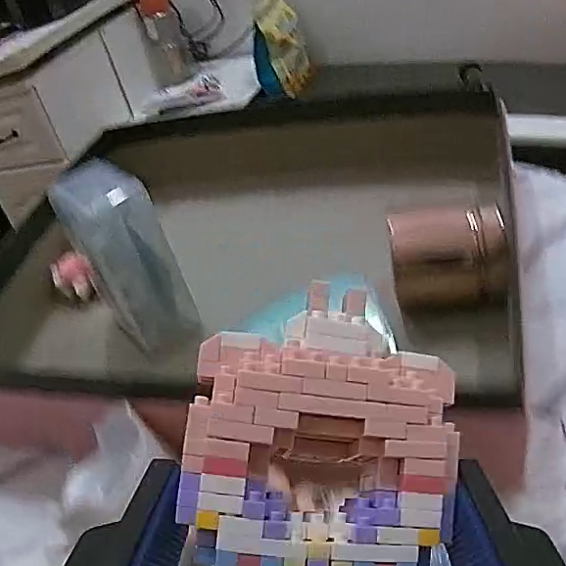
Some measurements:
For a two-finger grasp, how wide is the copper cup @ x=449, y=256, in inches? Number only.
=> 2.1
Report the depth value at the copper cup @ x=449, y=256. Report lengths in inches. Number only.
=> 10.3
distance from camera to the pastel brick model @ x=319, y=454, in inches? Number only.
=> 4.2
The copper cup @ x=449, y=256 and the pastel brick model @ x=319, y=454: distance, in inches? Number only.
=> 6.8
